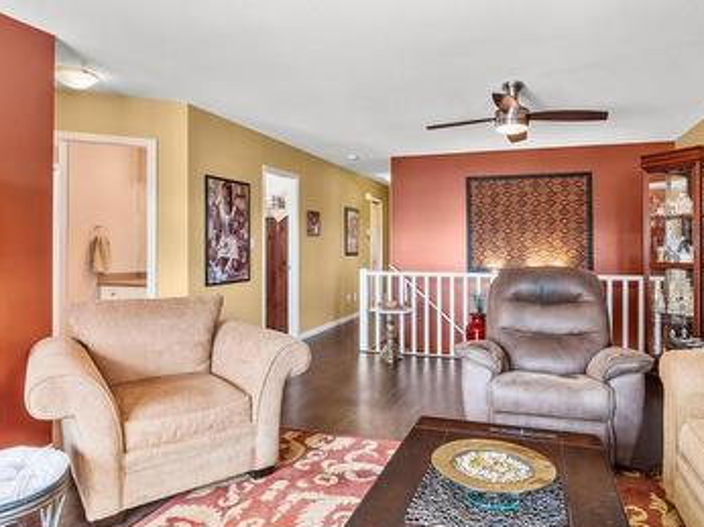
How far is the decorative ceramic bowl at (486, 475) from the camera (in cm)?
148.3
